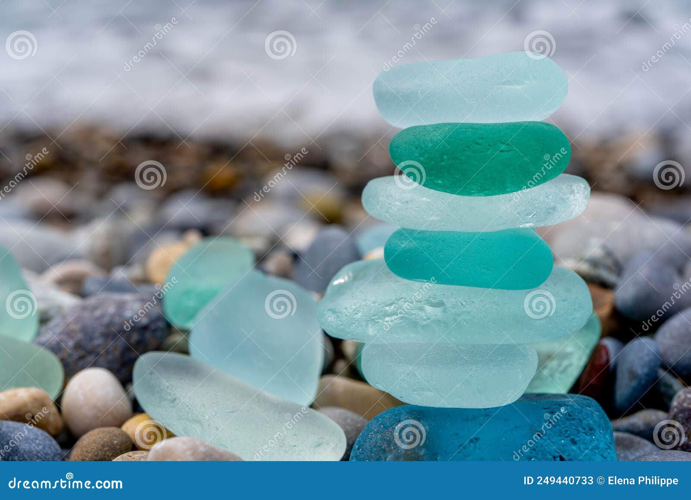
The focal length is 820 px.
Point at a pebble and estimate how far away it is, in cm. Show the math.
Position in the image: (105, 333)
Edge pixels: (39, 344), (164, 322)
Span in the image = √((164 - 39)² + (344 - 322)²) = 127 px
Real span ≈ 2.5 cm
Distance = focal length × real span / span in the image = 820 × 2.5 / 127 = 16.1 cm
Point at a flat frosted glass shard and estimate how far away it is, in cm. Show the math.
Position in the image: (450, 309)
Edge pixels: (317, 305), (591, 311)
Span in the image = √((591 - 317)² + (311 - 305)²) = 274 px
Real span ≈ 4.1 cm
Distance = focal length × real span / span in the image = 820 × 4.1 / 274 = 12.3 cm
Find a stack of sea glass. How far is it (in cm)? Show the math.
Position in the image: (468, 240)
Edge pixels: (457, 406), (484, 57)
Span in the image = √((484 - 457)² + (406 - 57)²) = 350 px
Real span ≈ 5.2 cm
Distance = focal length × real span / span in the image = 820 × 5.2 / 350 = 12.2 cm
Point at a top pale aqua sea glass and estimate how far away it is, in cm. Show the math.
Position in the image: (472, 90)
Edge pixels: (375, 96), (567, 84)
Span in the image = √((567 - 375)² + (96 - 84)²) = 192 px
Real span ≈ 2.8 cm
Distance = focal length × real span / span in the image = 820 × 2.8 / 192 = 12.0 cm
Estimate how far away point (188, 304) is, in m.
0.18
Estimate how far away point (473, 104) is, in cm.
12.1
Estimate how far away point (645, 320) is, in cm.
16.0
